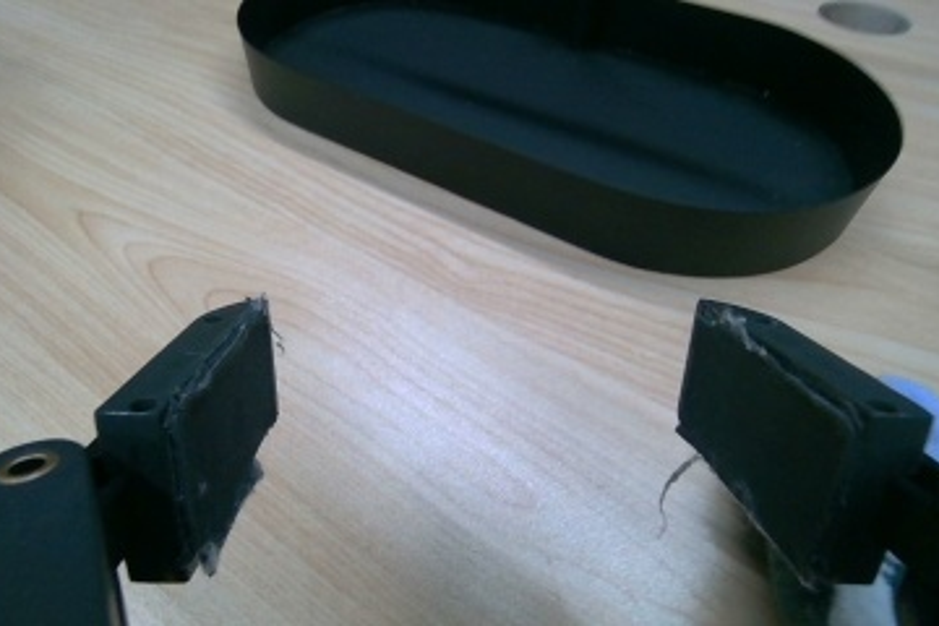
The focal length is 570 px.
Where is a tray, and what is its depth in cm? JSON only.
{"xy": [559, 178], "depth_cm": 19.2}
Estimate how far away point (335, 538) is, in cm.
13.9
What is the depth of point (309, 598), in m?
0.13
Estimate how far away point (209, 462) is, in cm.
7.3
